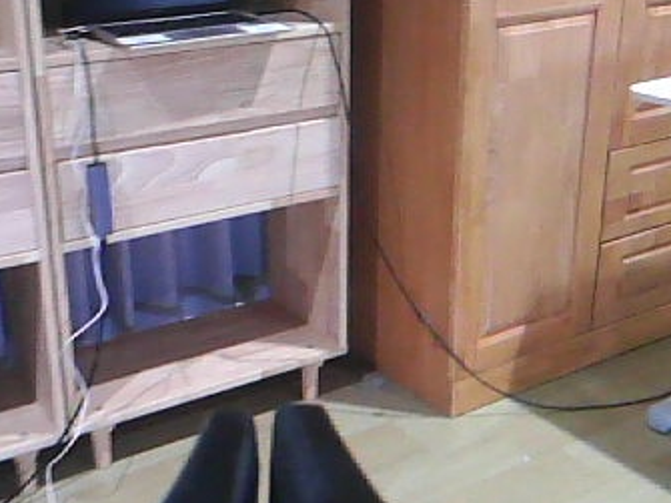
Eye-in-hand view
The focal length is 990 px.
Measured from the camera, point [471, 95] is 1.75 m away.
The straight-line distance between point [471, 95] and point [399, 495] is 0.71 m.
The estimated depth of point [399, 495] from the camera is 1.74 m.
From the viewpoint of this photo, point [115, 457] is 1.83 m away.
